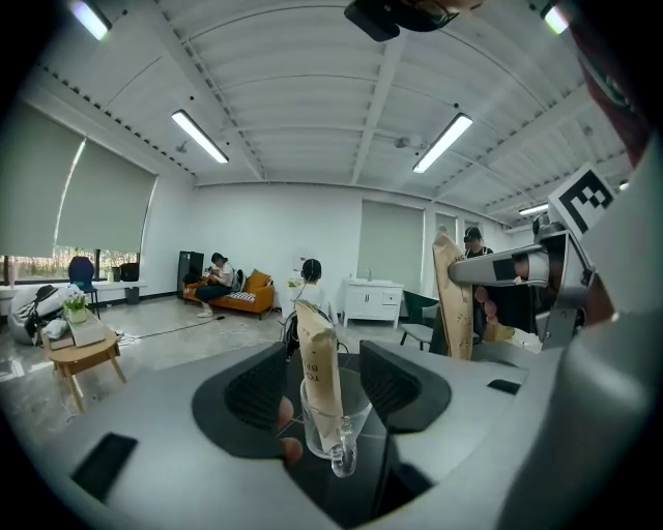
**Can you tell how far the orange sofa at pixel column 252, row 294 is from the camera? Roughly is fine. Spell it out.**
Two hundred fifty-one centimetres

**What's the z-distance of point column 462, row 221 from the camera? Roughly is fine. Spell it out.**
Three hundred fourteen centimetres

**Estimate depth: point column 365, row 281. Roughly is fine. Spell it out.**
Two hundred ninety centimetres

